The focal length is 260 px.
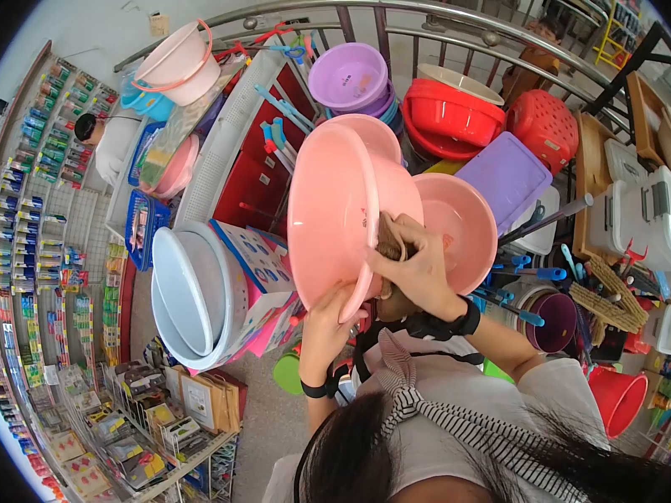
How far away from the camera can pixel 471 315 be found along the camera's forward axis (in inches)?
10.91

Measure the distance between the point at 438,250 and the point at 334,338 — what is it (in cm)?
19.0

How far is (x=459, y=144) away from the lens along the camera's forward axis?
32.44 inches

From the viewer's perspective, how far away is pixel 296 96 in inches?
45.91

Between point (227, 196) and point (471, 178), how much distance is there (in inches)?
38.28

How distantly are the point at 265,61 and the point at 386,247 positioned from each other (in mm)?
1076

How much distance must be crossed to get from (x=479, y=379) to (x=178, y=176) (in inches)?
40.44

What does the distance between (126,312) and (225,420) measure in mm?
1408

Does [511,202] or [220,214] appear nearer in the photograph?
[511,202]

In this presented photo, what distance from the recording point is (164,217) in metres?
0.734

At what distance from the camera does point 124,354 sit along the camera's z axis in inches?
68.23

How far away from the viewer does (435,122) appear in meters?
0.757

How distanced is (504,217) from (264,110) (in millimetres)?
1075

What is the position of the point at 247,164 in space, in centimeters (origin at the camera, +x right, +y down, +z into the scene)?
(-40.0, -39.3, 107.0)

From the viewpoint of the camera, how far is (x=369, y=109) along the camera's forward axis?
92.1 cm

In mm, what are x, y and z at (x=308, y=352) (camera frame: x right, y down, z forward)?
(-40, 146, 351)

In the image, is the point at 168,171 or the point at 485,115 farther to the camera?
the point at 168,171

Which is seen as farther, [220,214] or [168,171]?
[220,214]

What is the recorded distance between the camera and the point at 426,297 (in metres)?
0.276

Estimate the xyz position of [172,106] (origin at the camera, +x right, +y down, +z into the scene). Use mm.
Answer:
(-755, -658, 865)

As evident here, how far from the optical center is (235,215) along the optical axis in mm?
1134
